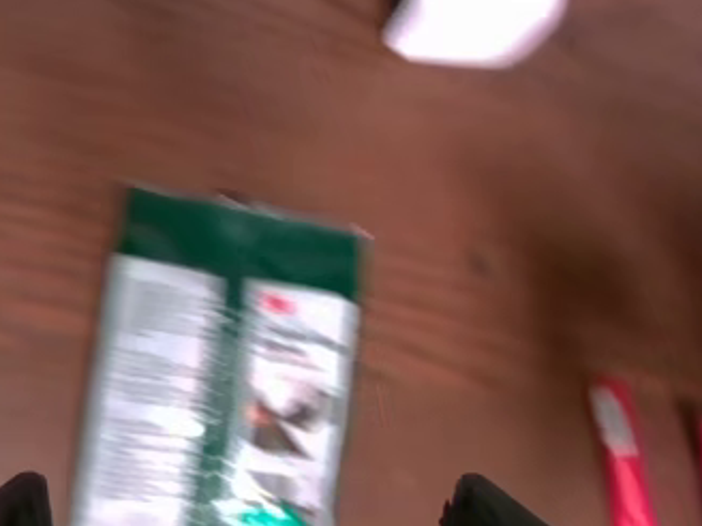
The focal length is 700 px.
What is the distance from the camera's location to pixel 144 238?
0.353m

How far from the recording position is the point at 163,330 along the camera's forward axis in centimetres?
34.0

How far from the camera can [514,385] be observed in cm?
43.6

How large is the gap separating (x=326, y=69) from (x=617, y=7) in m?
0.244

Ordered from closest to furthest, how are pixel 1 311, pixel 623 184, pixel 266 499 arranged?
pixel 1 311 < pixel 266 499 < pixel 623 184

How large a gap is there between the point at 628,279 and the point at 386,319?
0.595 ft

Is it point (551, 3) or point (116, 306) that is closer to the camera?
point (116, 306)

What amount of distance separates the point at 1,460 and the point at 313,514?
0.156m

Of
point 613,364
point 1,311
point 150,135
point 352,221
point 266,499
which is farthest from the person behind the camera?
point 613,364

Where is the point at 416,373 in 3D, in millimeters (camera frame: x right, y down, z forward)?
(35, 63, 410)

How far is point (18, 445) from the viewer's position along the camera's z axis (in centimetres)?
31.1

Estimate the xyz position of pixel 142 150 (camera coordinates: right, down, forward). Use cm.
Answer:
(-11.3, -6.1, 36.5)

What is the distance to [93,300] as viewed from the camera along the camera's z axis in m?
0.339

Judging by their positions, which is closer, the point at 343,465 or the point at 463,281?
the point at 343,465

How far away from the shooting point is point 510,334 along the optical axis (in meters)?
0.442

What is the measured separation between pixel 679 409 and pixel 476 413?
15.4cm

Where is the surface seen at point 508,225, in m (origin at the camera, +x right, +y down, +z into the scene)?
(0.096, -0.023, 0.457)

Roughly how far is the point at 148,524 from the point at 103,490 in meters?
0.027

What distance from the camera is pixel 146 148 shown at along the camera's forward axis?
1.200 ft

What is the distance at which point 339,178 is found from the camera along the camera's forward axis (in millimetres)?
413

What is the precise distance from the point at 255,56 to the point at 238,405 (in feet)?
0.661

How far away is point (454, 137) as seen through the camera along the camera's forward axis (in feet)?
1.486
